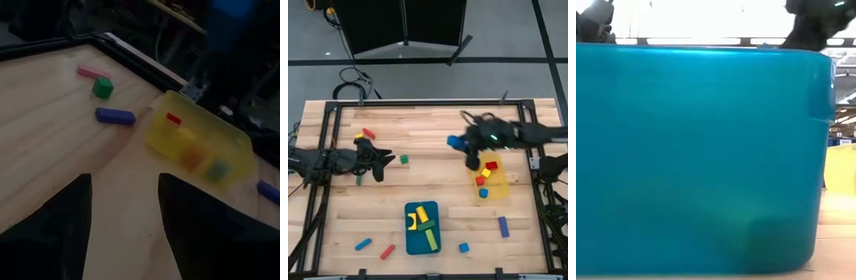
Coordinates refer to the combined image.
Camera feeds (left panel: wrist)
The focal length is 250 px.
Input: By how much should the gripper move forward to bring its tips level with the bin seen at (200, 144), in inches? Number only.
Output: 11.7
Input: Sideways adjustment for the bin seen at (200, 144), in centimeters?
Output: 15.0 to the right
